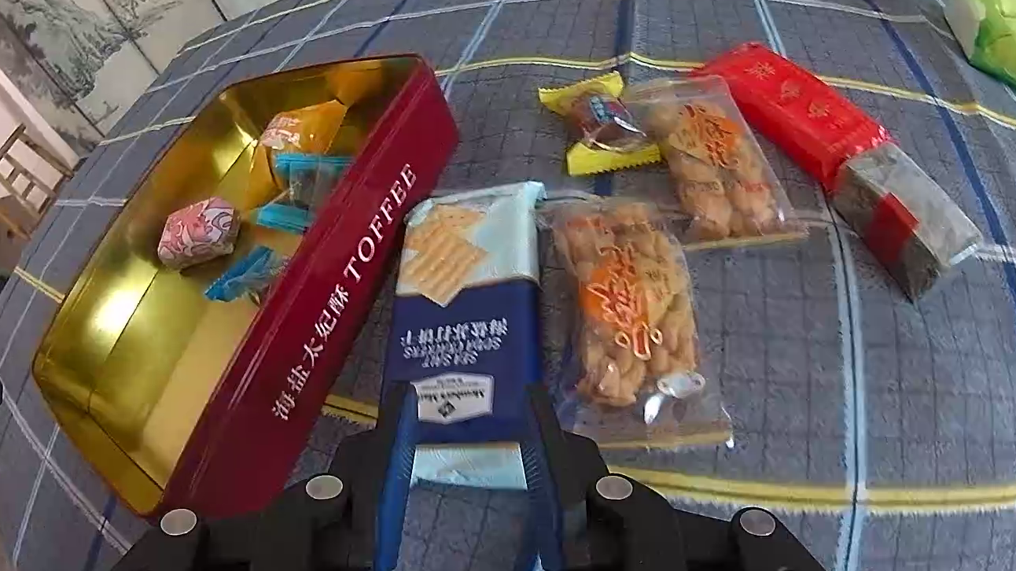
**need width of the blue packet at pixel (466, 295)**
5.5 centimeters

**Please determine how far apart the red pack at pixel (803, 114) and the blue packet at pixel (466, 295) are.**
17.7 centimeters

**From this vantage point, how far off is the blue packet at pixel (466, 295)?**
17.4 centimeters

